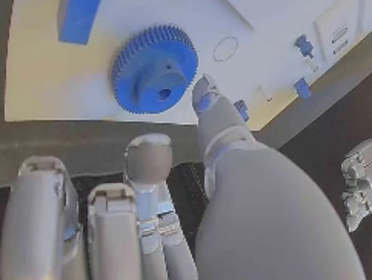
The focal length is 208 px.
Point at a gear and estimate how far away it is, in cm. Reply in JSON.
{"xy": [154, 70], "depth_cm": 11.3}
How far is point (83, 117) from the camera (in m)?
0.139
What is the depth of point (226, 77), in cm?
19.4
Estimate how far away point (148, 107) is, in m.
0.133
